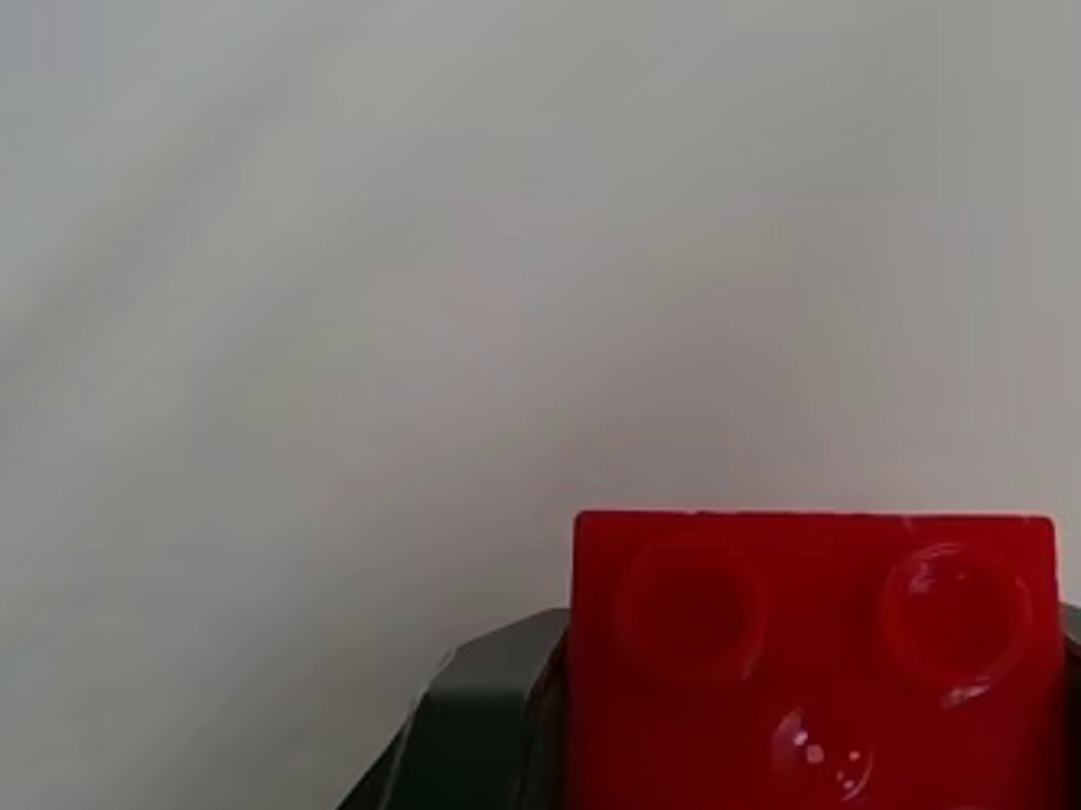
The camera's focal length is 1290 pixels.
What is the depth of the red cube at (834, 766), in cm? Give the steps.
Real span ≈ 3.1 cm
Edge pixels: (570, 764), (1068, 769)
Span in the image = sqrt((1068 - 570)^2 + (769 - 764)^2) = 498 px
Distance from the camera = focal length * real span / span in the image = 1290 * 3.1 / 498 = 8.0 cm
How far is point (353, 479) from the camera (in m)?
0.118
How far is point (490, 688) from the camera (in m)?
0.076
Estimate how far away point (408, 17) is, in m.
0.135
